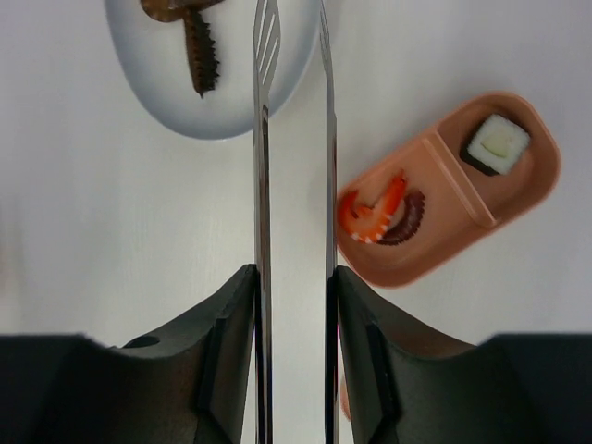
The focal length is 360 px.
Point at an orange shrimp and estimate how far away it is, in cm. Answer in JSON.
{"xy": [364, 222], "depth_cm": 32.7}
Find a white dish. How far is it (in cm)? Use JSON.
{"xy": [149, 45], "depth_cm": 32.8}
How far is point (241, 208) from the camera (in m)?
0.355
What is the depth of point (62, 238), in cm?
38.1
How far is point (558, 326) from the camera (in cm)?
34.0
